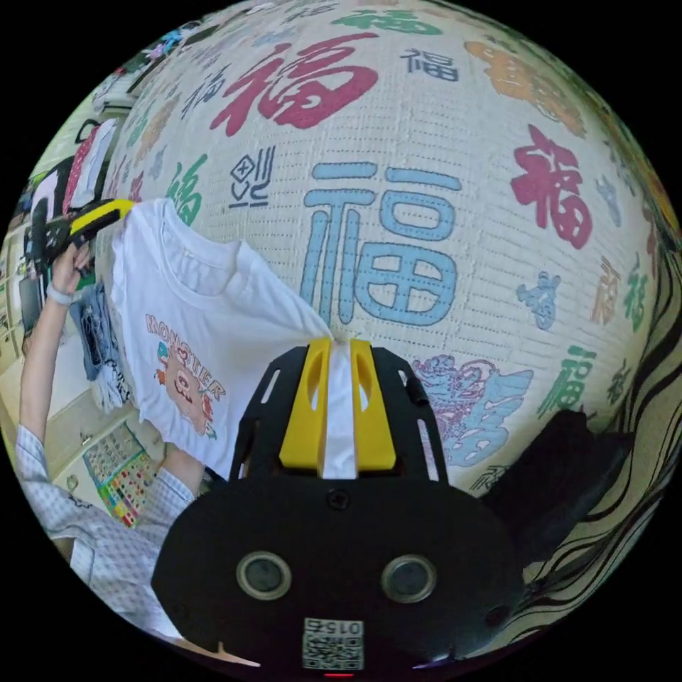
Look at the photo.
I want to know how far the surface at (472,192) is from the camera. In mm, please. Digits only.
Answer: 104
I want to know how far the surface at (256,252) is from the camera. In mm, please. Digits only.
Answer: 162
I want to know how far the surface at (228,207) is from the camera. In mm, please. Digits only.
Answer: 152
I want to know how far the surface at (307,483) is from the camera. In mm, please. Digits only.
Answer: 48
I want to know how far the surface at (452,197) is from the camera. In mm, please. Digits only.
Answer: 110
